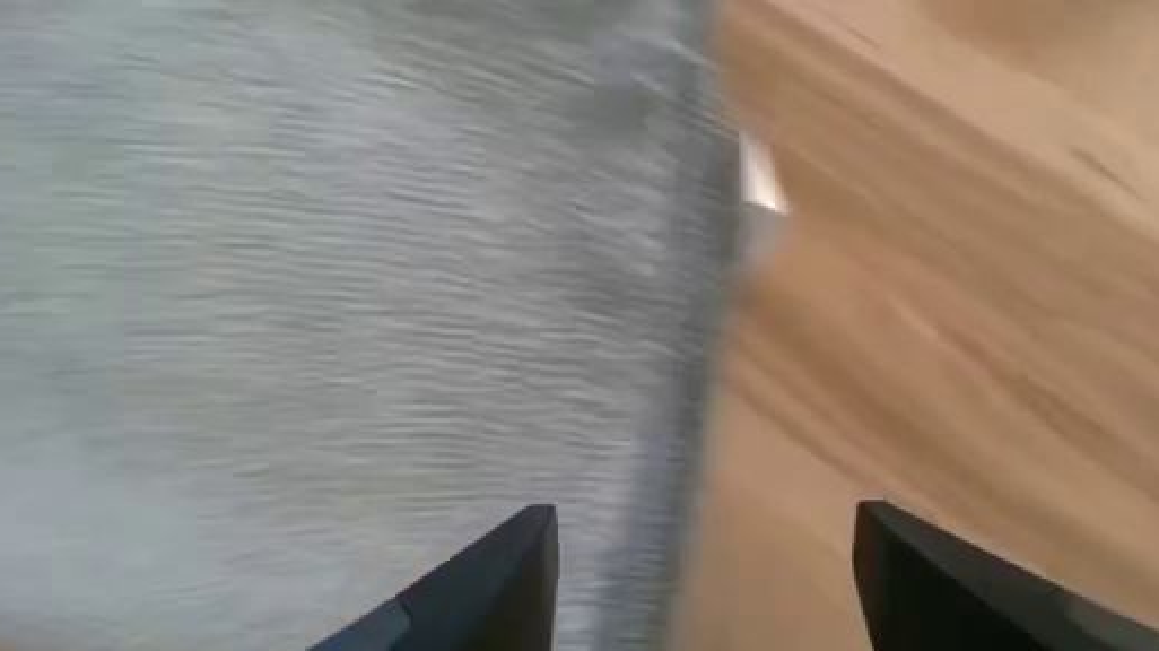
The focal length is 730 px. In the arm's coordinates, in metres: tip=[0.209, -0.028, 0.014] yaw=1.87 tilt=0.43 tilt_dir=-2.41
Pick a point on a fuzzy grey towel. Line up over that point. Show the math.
Fuzzy grey towel: pixel (321, 233)
Going straight down, the gripper lands at: (725, 512)
Offset right in the picture ≈ -0.082 m
Offset up in the picture ≈ 0.054 m
Picture right, in the arm's axes = (cos(yaw), sin(yaw)) = (cos(1.87), sin(1.87)) = (-0.295, 0.956)
Picture up, in the arm's axes = (-sin(yaw), cos(yaw)) = (-0.956, -0.295)
Move = offset right × picture right + offset up × picture up = -0.082 × (-0.295, 0.956) + 0.054 × (-0.956, -0.295) = (-0.027, -0.094) m
Target = tip + move = (0.209, -0.028) + (-0.027, -0.094) = (0.182, -0.122) m
Distance to move = √((-0.027)² + (-0.094)²) = 0.098 m
Lined up to begin with (within 0.02 m)? 0.098 ≥ 0.02, so no
